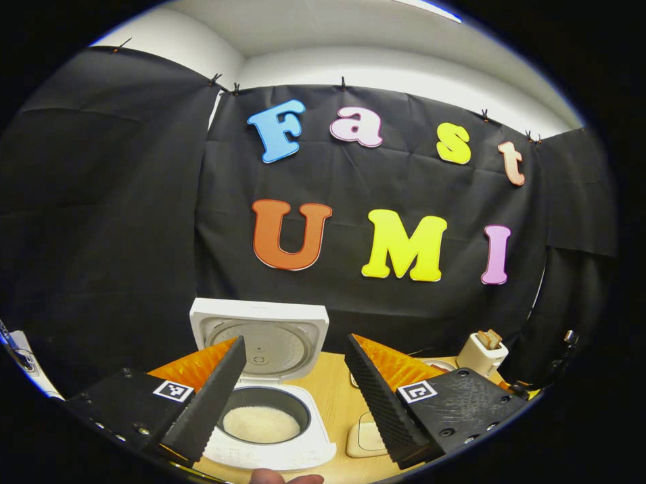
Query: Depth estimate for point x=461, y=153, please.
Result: 0.730 meters
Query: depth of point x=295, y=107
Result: 0.823 meters
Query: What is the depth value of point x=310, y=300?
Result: 0.813 meters
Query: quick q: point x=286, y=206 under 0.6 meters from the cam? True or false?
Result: false
